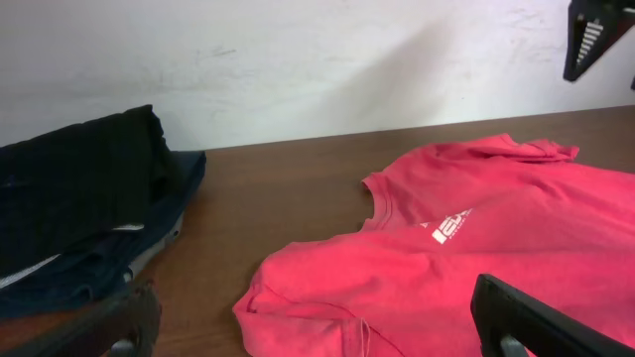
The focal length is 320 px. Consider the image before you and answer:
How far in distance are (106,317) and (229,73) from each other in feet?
1.74

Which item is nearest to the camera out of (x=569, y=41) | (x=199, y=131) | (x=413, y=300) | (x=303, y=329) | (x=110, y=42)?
(x=303, y=329)

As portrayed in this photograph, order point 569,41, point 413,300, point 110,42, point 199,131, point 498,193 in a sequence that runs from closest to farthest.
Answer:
1. point 413,300
2. point 569,41
3. point 498,193
4. point 110,42
5. point 199,131

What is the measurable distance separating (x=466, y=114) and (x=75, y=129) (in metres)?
0.68

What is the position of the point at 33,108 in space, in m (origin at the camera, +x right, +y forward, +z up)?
(-0.471, 0.526, 0.117)

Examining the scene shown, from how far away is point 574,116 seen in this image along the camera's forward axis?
66.8 centimetres

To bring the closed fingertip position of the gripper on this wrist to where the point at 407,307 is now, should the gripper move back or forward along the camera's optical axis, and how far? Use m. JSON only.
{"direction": "forward", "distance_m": 0.190}

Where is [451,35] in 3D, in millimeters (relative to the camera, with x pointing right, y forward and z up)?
(240, 576, 260)

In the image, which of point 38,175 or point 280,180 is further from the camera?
point 280,180

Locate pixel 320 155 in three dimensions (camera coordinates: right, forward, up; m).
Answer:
(0.004, 0.562, 0.042)

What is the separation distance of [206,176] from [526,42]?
24.95 inches

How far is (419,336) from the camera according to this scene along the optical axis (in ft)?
0.86

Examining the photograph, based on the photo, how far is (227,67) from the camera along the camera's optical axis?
0.54m

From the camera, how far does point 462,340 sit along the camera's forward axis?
10.07 inches

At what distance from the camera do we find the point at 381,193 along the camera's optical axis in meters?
0.45

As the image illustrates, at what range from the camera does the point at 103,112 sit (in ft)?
1.79

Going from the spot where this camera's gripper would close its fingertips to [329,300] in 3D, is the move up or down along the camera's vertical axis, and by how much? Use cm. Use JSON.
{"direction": "down", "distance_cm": 7.8}

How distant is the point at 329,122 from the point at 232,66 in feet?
0.66

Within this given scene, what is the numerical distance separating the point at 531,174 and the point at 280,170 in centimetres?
37.8

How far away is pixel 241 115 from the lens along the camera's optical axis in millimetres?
586

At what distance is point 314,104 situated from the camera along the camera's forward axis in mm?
598

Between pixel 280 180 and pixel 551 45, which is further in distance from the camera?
pixel 551 45

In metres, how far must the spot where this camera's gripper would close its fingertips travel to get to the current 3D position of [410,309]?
0.22

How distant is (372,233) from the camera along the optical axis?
364mm

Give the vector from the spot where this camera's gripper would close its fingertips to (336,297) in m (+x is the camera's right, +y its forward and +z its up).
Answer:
(0.018, 0.203, -0.076)

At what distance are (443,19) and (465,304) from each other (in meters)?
0.49

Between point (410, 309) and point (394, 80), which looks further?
point (394, 80)
